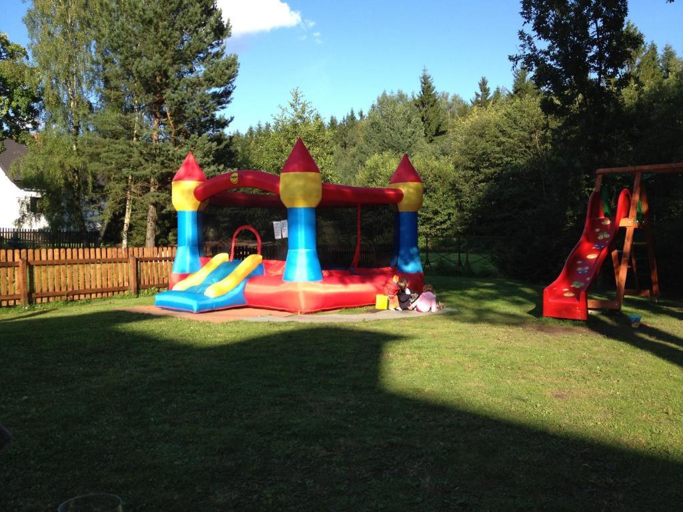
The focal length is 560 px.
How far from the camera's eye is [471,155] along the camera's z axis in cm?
4222

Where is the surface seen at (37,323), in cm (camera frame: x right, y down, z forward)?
(-567, 125, 1040)

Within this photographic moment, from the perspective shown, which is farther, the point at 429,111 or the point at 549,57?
the point at 429,111

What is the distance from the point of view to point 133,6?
84.1 ft

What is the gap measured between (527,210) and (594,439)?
34.5 meters

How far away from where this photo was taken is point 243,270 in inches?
500

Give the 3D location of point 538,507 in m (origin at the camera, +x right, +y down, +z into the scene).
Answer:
(1.20, 1.54, 3.41)

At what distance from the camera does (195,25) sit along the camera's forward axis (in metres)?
27.0

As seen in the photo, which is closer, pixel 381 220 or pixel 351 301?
pixel 351 301

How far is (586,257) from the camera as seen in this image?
38.7ft

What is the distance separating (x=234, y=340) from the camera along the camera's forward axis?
28.5ft

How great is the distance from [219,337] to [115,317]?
323 centimetres

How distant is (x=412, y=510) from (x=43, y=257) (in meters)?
12.6

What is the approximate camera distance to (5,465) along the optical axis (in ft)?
12.9

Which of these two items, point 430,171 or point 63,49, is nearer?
point 63,49

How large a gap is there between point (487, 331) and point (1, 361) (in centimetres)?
733

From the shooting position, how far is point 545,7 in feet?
61.5

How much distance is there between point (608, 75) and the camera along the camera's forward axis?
1867cm

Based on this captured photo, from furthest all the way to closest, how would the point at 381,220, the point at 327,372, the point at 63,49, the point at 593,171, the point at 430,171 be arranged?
the point at 430,171, the point at 63,49, the point at 593,171, the point at 381,220, the point at 327,372

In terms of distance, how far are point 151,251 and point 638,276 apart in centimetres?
1416

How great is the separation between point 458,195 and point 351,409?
38.7 metres

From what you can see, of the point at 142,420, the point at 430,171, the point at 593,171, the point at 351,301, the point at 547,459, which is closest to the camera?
the point at 547,459

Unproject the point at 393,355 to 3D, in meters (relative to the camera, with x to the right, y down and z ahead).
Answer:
(0.71, 1.36, 7.59)
